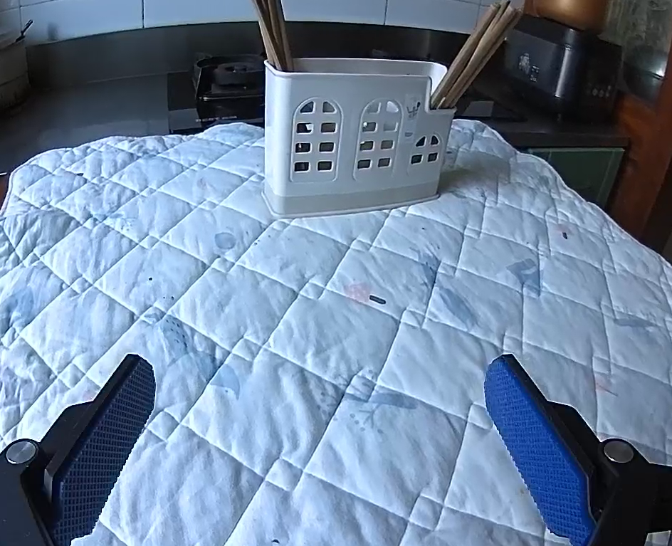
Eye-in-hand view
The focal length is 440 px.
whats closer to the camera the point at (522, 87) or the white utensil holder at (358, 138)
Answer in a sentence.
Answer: It's the white utensil holder at (358, 138).
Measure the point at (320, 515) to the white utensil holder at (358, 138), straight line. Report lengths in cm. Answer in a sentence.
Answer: It comes to 31.7 centimeters.
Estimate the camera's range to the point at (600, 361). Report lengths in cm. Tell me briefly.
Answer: Maybe 30.2 centimeters.
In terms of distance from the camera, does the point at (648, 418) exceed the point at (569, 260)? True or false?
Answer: false
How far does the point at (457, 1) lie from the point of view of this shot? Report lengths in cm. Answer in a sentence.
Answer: The camera is 110.8 centimeters from the point at (457, 1).
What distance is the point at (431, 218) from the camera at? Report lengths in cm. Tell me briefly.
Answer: About 45.2 centimeters.
